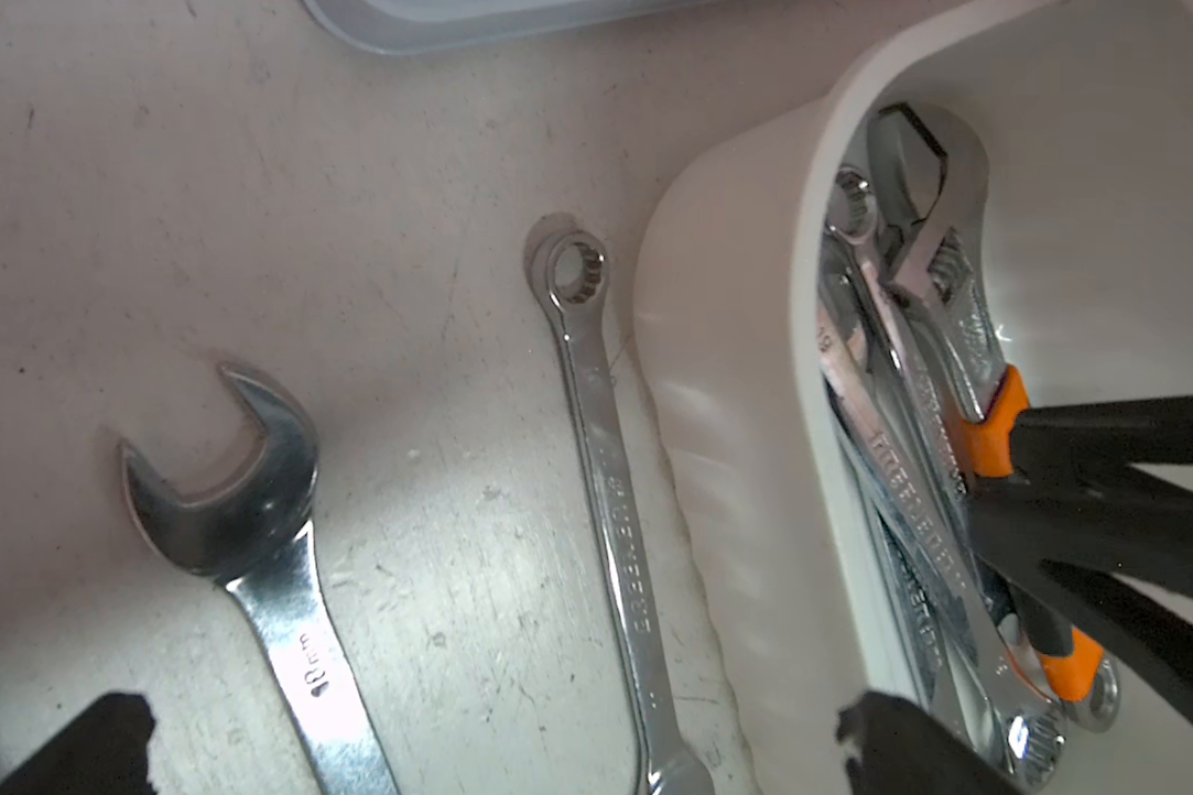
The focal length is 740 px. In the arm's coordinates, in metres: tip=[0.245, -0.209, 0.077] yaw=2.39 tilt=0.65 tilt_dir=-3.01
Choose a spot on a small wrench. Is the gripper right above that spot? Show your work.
Small wrench: at (574, 302)
Where the gripper would land: (359, 586)
Gap right in the image ≈ 0.050 m
Gap up in the image ≈ 0.056 m
Image right, in the arm's axes = (cos(yaw), sin(yaw)) = (cos(2.39), sin(2.39)) = (-0.731, 0.683)
Image up, in the arm's axes = (-sin(yaw), cos(yaw)) = (-0.683, -0.731)
Move = gap right × image right + gap up × image up = 0.050 × (-0.731, 0.683) + 0.056 × (-0.683, -0.731) = (-0.075, -0.007) m
Goal = tip + move = (0.245, -0.209) + (-0.075, -0.007) = (0.170, -0.216) m
Distance to move = √((-0.075)² + (-0.007)²) = 0.075 m
Lined up (within 0.02 m)? 0.075 ≥ 0.02, so no
